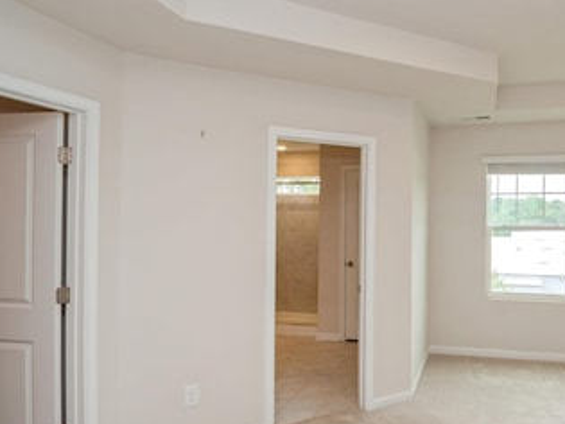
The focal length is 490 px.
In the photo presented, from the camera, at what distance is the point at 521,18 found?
267cm

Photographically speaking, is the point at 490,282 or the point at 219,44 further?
the point at 490,282

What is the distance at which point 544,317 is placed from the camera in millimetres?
4570

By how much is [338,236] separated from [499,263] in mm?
1994

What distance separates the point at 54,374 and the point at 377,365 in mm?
2153

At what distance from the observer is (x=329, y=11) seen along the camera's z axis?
2808 mm

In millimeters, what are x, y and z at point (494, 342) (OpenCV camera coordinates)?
(2250, 1387, 4785)

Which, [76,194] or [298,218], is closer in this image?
[76,194]

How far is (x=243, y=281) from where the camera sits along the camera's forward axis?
11.0 feet

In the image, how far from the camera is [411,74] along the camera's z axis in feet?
10.5

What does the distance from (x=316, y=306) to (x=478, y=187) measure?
301cm

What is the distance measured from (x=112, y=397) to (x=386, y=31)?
2666 millimetres

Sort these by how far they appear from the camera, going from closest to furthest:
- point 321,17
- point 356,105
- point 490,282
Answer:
point 321,17, point 356,105, point 490,282

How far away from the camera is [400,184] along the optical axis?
12.6ft

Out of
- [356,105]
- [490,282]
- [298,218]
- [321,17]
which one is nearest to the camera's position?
[321,17]

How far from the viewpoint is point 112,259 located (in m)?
3.00

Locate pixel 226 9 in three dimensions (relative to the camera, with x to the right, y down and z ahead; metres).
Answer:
(-0.25, -1.02, 2.60)

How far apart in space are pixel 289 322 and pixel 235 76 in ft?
14.4

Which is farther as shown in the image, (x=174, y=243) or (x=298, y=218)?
(x=298, y=218)

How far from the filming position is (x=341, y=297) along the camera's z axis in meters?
6.00

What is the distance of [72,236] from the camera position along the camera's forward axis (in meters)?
2.85

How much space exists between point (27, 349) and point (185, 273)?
857 mm

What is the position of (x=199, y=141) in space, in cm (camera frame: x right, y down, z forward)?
(-47, -44, 322)
